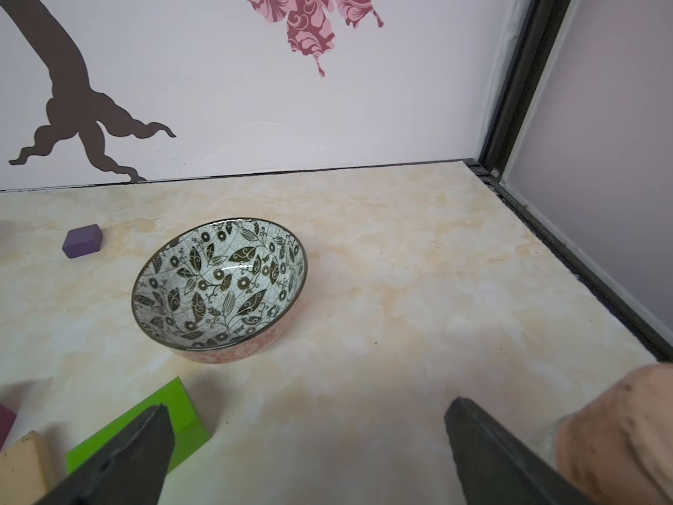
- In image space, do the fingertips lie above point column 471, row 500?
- Yes.
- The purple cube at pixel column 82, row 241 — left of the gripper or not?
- yes
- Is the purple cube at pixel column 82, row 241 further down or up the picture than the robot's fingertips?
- Up.
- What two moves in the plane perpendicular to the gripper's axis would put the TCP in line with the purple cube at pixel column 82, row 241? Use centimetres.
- 24.5 cm left; 4.3 cm down.
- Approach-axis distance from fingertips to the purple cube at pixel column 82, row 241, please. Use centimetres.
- Roughly 22.2 cm.
